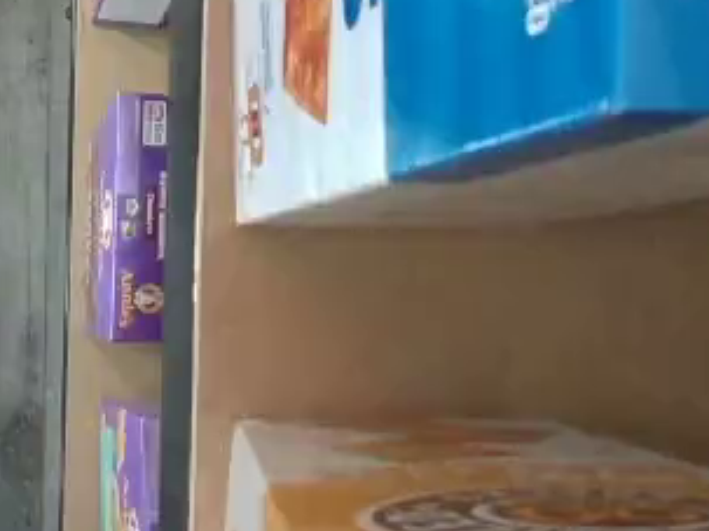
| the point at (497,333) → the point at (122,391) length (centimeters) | 65.4 |
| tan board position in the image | (600,284) |
